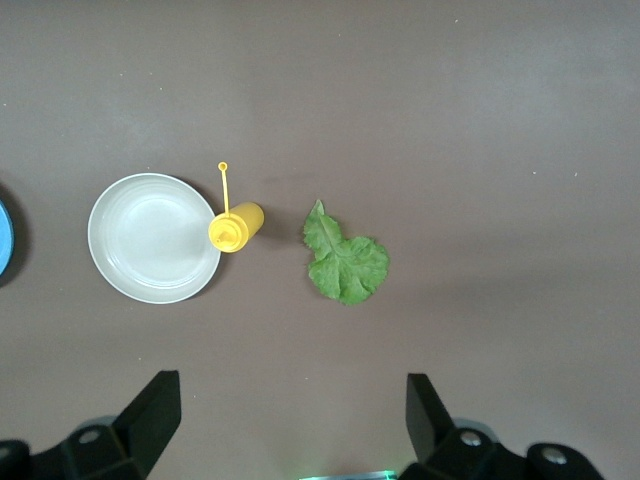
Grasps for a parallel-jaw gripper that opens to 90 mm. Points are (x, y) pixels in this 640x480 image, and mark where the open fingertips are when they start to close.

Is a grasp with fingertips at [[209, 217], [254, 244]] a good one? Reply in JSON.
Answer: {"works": true}

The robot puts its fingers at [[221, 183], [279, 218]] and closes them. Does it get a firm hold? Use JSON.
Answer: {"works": false, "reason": "misses"}

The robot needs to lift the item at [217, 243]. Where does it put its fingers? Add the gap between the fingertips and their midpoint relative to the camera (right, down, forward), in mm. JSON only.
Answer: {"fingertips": [[213, 205], [249, 251]], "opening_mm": 70, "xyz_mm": [-110, -16, 468]}

